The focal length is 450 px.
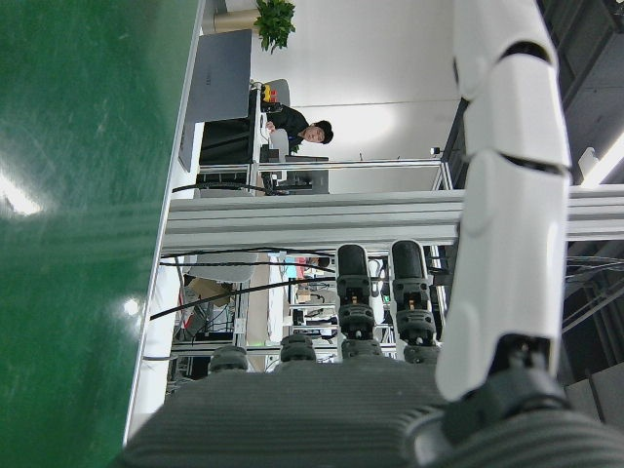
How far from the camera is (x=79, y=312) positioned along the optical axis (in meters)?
0.235

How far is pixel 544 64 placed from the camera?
0.430 feet

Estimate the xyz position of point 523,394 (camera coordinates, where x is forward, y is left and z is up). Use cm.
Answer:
(7.8, -3.6, -2.7)

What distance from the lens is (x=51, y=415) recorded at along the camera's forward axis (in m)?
0.209

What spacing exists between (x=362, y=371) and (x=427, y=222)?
0.421 metres

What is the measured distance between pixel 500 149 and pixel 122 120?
247mm

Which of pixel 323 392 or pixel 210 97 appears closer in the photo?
pixel 323 392

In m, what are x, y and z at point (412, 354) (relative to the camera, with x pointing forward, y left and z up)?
(0.240, -0.053, -0.062)

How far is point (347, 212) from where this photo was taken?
536mm

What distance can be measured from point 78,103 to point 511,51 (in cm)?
20.8

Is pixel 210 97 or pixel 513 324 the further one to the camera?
pixel 210 97

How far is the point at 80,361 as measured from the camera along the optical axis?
236 mm

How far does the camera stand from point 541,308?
0.082 meters

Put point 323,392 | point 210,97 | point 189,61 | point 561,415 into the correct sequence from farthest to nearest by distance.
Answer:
point 210,97 → point 189,61 → point 323,392 → point 561,415

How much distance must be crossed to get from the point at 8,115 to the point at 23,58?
2.9 cm

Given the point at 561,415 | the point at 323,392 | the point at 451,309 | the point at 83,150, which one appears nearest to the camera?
the point at 561,415

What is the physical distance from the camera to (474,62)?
0.458 ft

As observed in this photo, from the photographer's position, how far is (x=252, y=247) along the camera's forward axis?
0.535 metres

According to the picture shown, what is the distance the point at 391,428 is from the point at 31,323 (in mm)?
169

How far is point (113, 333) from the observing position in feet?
0.902

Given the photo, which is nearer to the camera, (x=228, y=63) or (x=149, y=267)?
(x=149, y=267)

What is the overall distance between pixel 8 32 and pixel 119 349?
7.28 inches

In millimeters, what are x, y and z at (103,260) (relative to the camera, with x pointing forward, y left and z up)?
(264, 122, -14)
